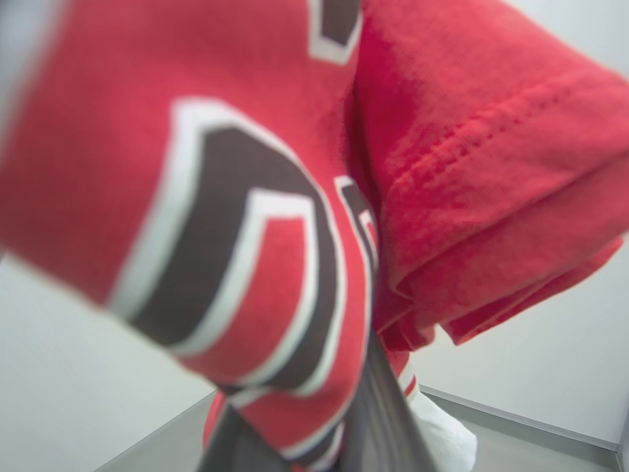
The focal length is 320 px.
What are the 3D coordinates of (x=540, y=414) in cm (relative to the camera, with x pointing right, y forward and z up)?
(53.0, 74.4, -41.9)

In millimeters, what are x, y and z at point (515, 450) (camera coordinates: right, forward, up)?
(483, 759, -513)

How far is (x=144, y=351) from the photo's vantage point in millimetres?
696

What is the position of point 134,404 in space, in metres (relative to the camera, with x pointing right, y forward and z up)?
(-0.397, 0.688, -0.373)

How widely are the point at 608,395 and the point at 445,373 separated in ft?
1.094

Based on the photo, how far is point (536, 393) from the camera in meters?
0.744

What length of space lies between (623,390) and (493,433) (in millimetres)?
303

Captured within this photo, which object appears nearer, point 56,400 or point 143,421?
point 56,400

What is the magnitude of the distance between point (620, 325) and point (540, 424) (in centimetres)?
29.5

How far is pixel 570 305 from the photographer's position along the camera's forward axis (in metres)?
0.686

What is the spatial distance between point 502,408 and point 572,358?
0.673ft

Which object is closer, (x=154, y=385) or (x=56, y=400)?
(x=56, y=400)

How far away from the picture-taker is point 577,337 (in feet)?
2.256

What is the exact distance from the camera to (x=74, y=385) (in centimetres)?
58.3

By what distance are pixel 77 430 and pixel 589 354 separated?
1.059 m

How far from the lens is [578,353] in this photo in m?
0.691

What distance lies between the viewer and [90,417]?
61.0 centimetres

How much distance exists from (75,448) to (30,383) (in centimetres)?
17.2

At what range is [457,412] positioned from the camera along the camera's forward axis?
2.780 feet

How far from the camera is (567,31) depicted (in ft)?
2.056
